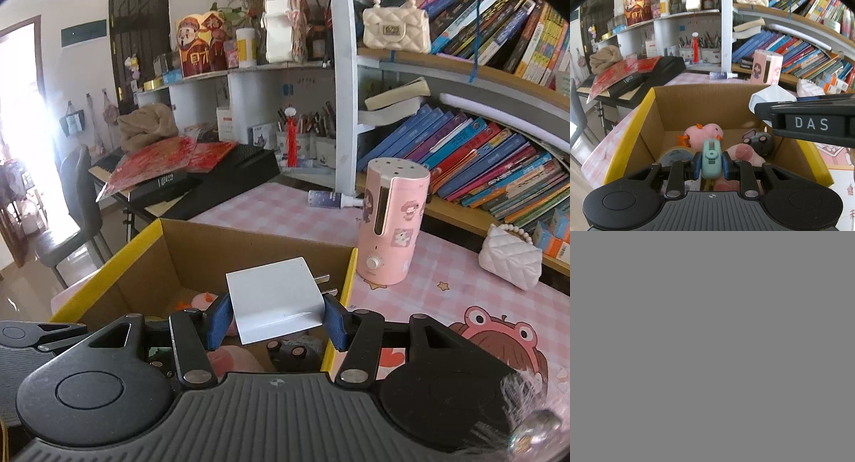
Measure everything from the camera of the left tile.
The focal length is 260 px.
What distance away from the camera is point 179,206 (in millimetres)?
570

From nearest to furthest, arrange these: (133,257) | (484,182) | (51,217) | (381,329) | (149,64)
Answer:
(381,329) < (133,257) < (484,182) < (149,64) < (51,217)

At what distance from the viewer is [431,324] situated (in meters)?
0.077

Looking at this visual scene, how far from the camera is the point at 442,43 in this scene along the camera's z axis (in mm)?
311

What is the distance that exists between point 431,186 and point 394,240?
0.269 metres

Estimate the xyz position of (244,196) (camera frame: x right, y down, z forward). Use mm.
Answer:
(-72, -95, 629)

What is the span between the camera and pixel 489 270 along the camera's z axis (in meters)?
0.335

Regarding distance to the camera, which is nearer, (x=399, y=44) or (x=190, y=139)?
(x=399, y=44)

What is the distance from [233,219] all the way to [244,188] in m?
0.146

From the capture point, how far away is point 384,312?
0.315 meters

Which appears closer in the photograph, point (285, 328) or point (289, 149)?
point (285, 328)

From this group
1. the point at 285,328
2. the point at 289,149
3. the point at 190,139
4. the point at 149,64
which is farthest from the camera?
the point at 149,64

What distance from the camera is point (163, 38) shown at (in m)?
1.164

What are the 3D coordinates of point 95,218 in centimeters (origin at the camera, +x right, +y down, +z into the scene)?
(-99.7, -9.4, 123.3)

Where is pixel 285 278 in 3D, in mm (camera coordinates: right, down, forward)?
(5, 23, 139)

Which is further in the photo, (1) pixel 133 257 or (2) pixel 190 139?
(2) pixel 190 139

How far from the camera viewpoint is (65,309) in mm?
187

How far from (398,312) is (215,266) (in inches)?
9.56

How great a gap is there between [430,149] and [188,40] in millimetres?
796

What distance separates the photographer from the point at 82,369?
4.8cm

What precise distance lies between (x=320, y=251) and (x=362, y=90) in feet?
1.423

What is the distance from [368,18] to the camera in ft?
1.109

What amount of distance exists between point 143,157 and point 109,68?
73.29 inches
